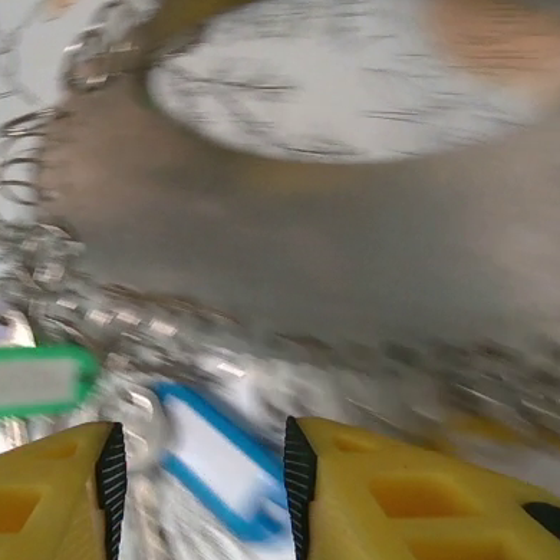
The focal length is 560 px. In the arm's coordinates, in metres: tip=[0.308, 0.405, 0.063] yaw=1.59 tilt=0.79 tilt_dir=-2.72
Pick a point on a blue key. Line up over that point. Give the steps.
Blue key: pixel (216, 455)
Spot straight below the gripper: (275, 427)
Error right in the image ≈ -0.016 m
Error up in the image ≈ -0.007 m
Image right, in the arm's axes = (cos(yaw), sin(yaw)) = (cos(1.59), sin(1.59)) = (-0.019, 1.000)
Image up, in the arm's axes = (-sin(yaw), cos(yaw)) = (-1.000, -0.019)
Move = error right × image right + error up × image up = -0.016 × (-0.019, 1.000) + (-0.007) × (-1.000, -0.019) = (0.007, -0.016) m
New position = tip + move = (0.308, 0.405) + (0.007, -0.016) = (0.315, 0.389) m
Distance to move = √(0.007² + (-0.016)²) = 0.017 m
Lined up already (within 0.02 m)? 0.017 < 0.02, so yes
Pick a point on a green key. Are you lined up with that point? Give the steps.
Green key: pixel (0, 384)
Spot straight below the gripper: (275, 427)
Error right in the image ≈ -0.067 m
Error up in the image ≈ 0.011 m
Image right, in the arm's axes = (cos(yaw), sin(yaw)) = (cos(1.59), sin(1.59)) = (-0.019, 1.000)
Image up, in the arm's axes = (-sin(yaw), cos(yaw)) = (-1.000, -0.019)
Move = error right × image right + error up × image up = -0.067 × (-0.019, 1.000) + 0.011 × (-1.000, -0.019) = (-0.010, -0.067) m
New position = tip + move = (0.308, 0.405) + (-0.010, -0.067) = (0.298, 0.338) m
Distance to move = √((-0.010)² + (-0.067)²) = 0.068 m
Lined up (within 0.02 m)? 0.068 ≥ 0.02, so no
